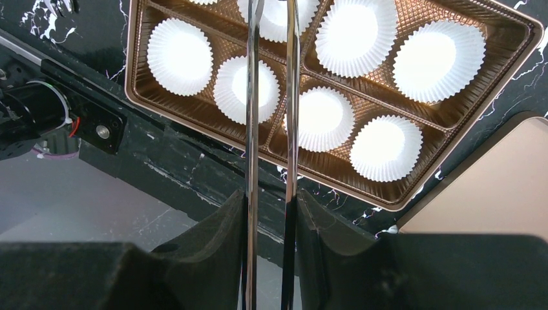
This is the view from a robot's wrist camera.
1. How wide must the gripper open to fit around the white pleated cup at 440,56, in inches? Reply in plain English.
For the white pleated cup at 440,56, the width is 3 inches.
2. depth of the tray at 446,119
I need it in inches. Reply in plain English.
The camera sees the tray at 446,119 at a depth of 10 inches.
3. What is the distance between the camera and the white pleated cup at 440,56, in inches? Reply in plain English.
In camera coordinates, the white pleated cup at 440,56 has a depth of 10 inches.
